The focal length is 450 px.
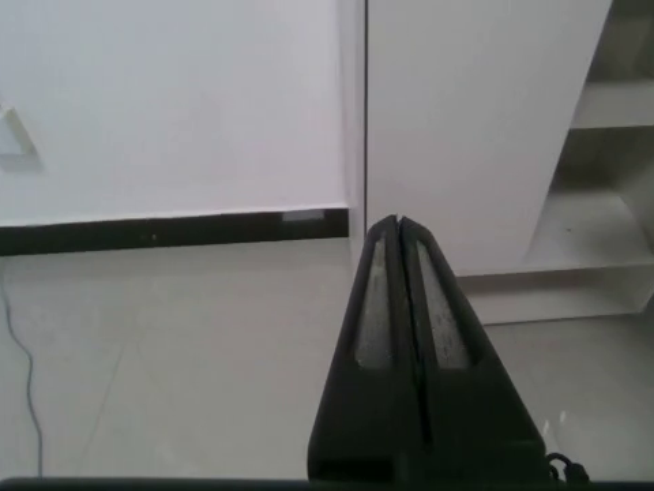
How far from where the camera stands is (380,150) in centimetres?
49.3

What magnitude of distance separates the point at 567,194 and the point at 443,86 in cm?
44.1

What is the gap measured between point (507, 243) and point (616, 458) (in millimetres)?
336

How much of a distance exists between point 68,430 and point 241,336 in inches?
10.49

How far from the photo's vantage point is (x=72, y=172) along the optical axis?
78.7cm

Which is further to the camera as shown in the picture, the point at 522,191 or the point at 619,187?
the point at 619,187

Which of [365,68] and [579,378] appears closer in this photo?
[365,68]

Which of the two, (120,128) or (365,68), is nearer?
(365,68)

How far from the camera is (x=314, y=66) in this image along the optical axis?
0.687m

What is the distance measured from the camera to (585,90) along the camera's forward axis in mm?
622

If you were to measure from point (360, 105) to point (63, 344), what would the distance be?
2.040 feet

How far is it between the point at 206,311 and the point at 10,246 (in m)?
0.409

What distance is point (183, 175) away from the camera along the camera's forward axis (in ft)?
2.621

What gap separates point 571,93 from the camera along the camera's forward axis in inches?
18.15

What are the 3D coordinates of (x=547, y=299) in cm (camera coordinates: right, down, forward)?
(38.9, 9.5, 75.4)

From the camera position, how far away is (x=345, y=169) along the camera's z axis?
2.440 feet

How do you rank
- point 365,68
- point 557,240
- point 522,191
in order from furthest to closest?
point 557,240 > point 522,191 > point 365,68

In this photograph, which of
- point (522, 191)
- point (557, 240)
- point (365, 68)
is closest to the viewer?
point (365, 68)

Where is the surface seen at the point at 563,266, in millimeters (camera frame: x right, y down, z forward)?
(363, 32, 654)

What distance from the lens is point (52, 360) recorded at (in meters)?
0.723

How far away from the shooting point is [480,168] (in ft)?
1.699

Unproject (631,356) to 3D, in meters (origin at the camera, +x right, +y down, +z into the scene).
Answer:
(0.501, 0.183, 0.685)

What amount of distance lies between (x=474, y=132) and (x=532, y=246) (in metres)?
0.278
